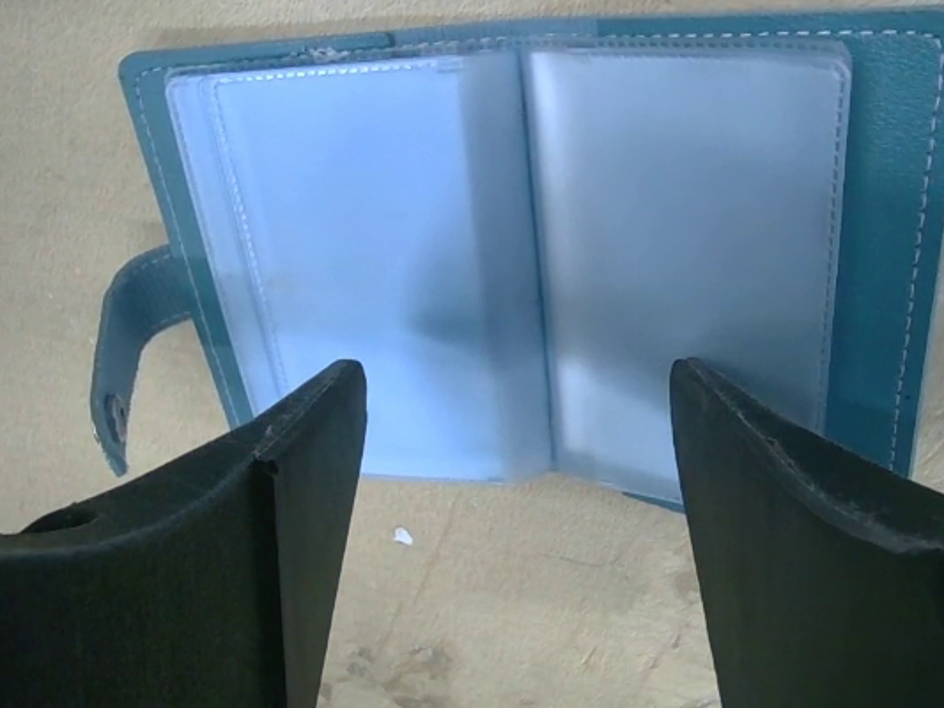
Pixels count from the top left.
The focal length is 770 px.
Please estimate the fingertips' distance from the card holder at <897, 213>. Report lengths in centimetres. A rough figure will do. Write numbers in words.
eight centimetres
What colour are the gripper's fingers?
Black
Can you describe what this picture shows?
A teal stitched holder with clear plastic sleeves and a snap strap lies open on a worn beige surface, with two dark gripper fingers in front of it.
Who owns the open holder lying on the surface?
I can't tell from the photo who owns it.
